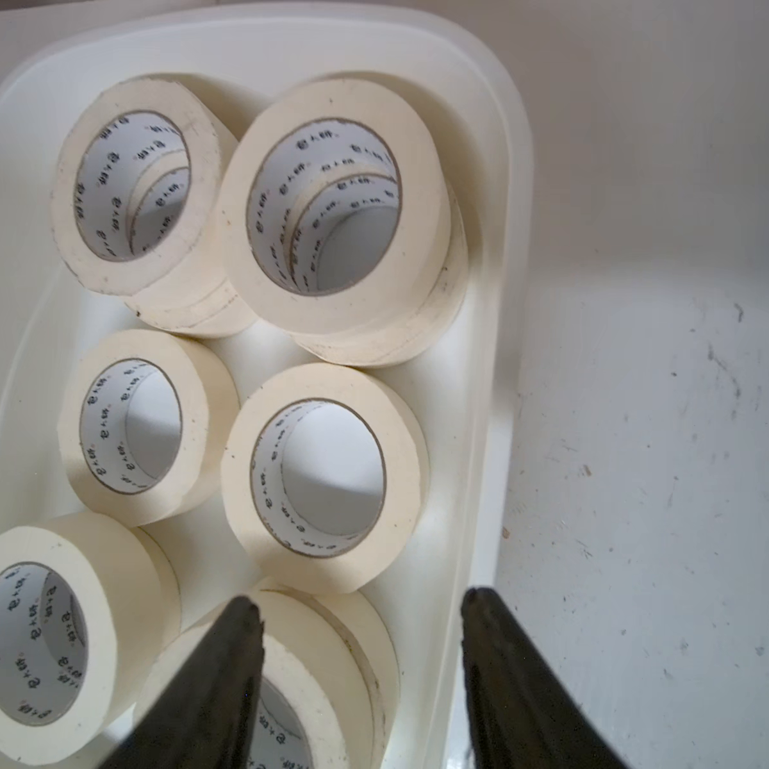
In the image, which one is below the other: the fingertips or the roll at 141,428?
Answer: The fingertips.
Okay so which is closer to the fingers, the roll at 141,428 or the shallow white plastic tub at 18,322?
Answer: The roll.
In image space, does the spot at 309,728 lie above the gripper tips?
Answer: No.
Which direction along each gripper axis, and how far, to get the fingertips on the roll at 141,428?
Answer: Left by 6.2 inches, down by 3.2 inches, forward by 8.0 inches.
